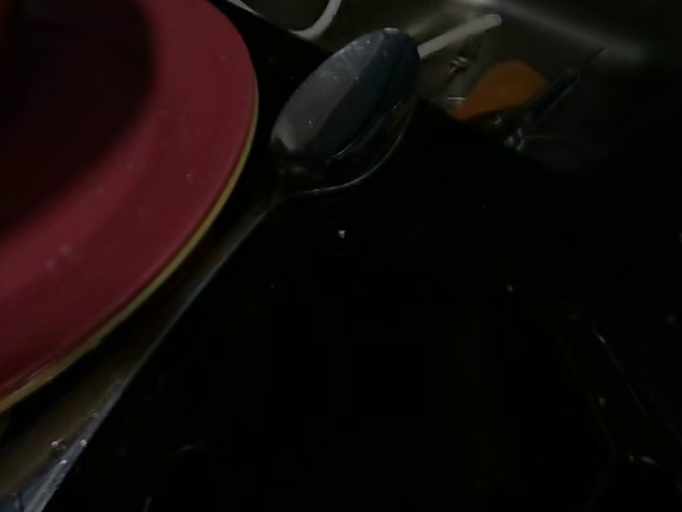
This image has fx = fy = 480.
Q1. Distance from the spoon seen at (345, 106) to the surface at (335, 126)?
A1. 0.8 centimeters

Q2. Figure out whether the surface at (638, 42) or the red plate seen at (89, 197) is nearer the camera.
A2. the red plate seen at (89, 197)

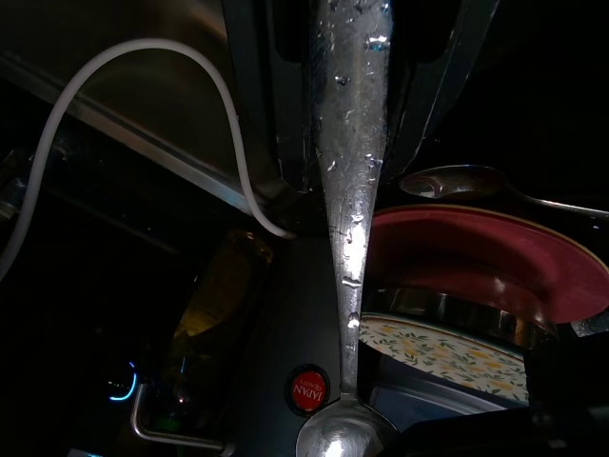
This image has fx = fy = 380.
Q3. Distance from the surface at (157, 117) to the wet handle seen at (346, 190)?
A3. 43.5 centimeters

Q4. Figure out whether the wet handle seen at (346, 190) or the surface at (63, 129) is nearer the camera.
A4. the wet handle seen at (346, 190)

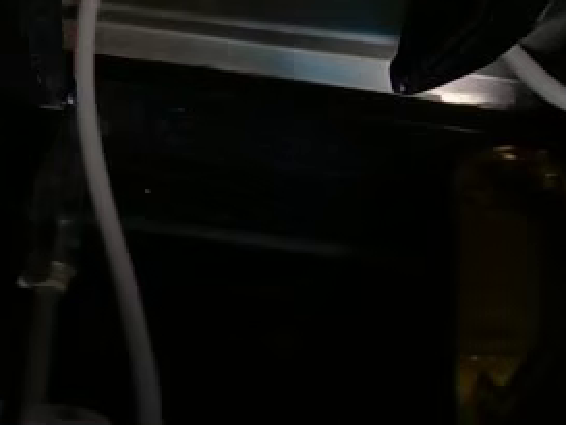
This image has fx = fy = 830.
Q5. Distance from the surface at (560, 73) to the surface at (544, 328)?
A5. 15.4 centimeters

Q6. Figure out whether the surface at (168, 13) or the surface at (473, 32) is nearer the camera.
A6. the surface at (473, 32)

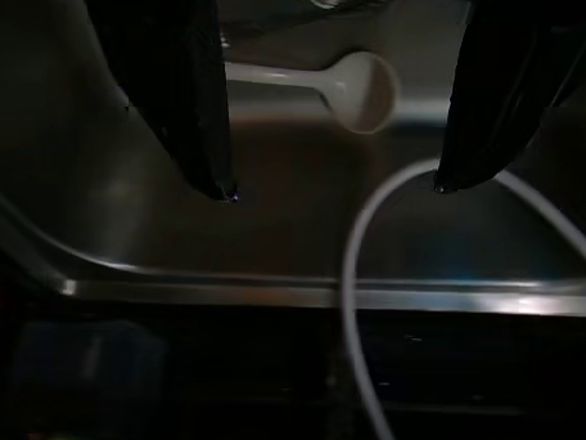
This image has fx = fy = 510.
Q7. Distance from the ladle seen at (359, 88) to the surface at (580, 290)?
A7. 26.7 centimeters

Q8. Figure out whether the ladle seen at (359, 88) or the surface at (215, 185) is nearer the camera.
A8. the surface at (215, 185)

